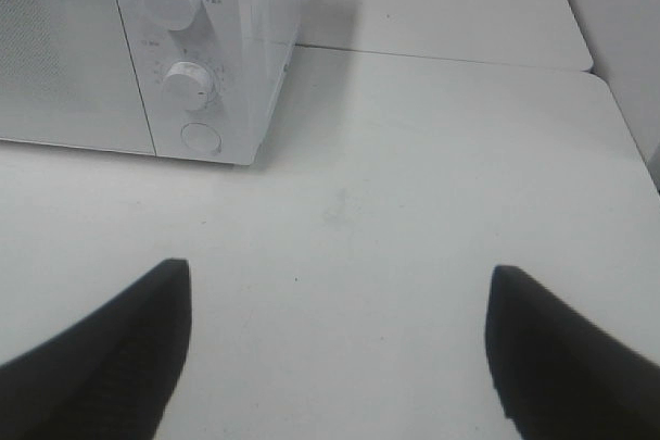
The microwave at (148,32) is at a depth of 0.423 m.
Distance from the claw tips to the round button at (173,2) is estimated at 0.326 m.
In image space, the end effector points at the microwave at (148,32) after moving up.
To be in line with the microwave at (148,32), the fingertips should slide 0.146 m to the left.
